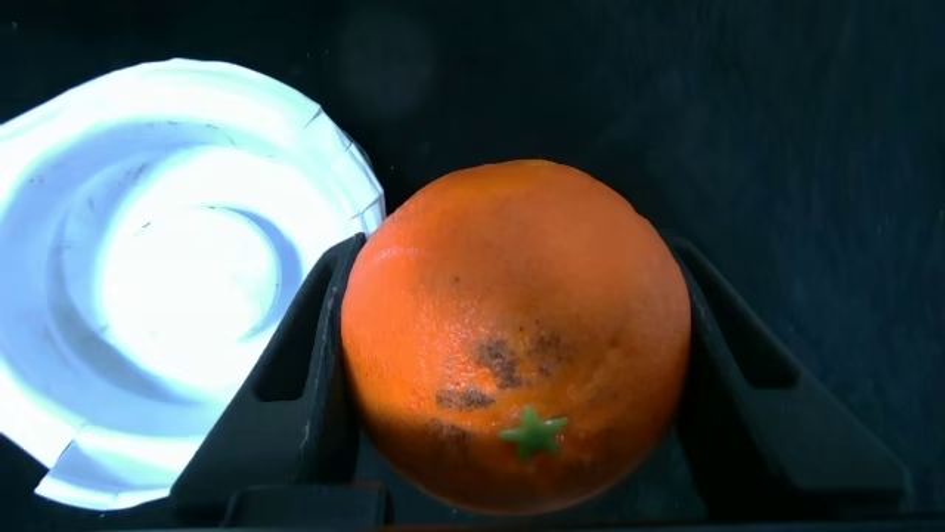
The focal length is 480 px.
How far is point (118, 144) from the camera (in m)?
0.100
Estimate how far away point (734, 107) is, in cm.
19.9
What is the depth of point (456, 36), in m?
0.158
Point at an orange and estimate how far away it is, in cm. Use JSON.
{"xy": [517, 303], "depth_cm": 7.5}
